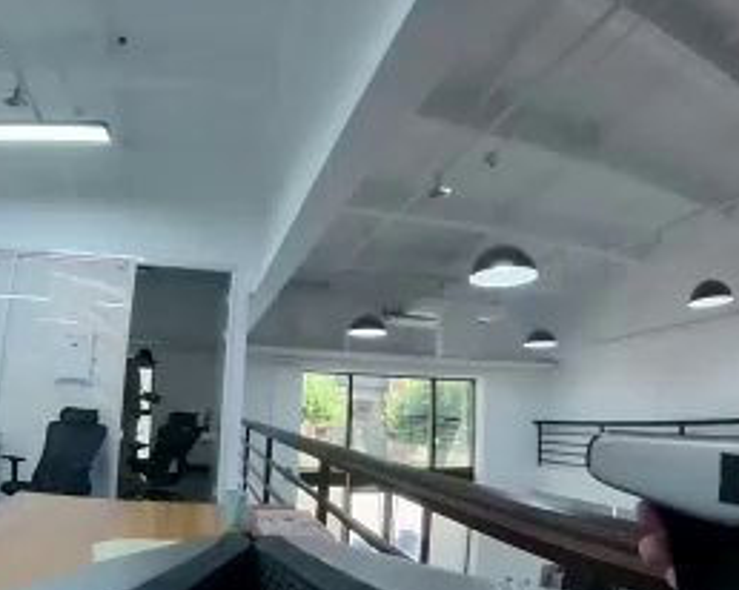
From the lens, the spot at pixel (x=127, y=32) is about 2.57 metres away.
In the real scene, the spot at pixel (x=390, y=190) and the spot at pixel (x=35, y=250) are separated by 3.67 metres, point to point.
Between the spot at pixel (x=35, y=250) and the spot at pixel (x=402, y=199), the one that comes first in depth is the spot at pixel (x=35, y=250).
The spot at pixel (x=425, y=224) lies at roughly 5.44 metres from the camera.
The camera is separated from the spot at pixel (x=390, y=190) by 4.80 metres.
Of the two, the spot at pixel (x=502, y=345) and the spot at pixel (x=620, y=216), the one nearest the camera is the spot at pixel (x=620, y=216).
